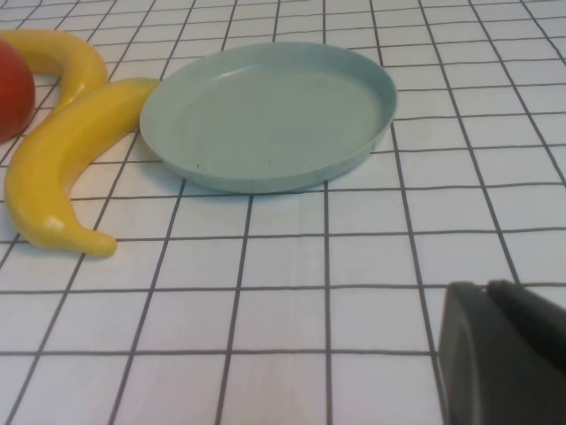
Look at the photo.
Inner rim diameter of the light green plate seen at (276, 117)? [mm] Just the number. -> 176
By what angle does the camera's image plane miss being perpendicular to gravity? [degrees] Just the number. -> 48
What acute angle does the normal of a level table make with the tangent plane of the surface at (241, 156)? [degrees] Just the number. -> 90
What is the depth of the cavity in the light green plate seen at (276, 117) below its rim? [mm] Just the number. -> 17
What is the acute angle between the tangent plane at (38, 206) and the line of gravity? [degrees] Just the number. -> 74
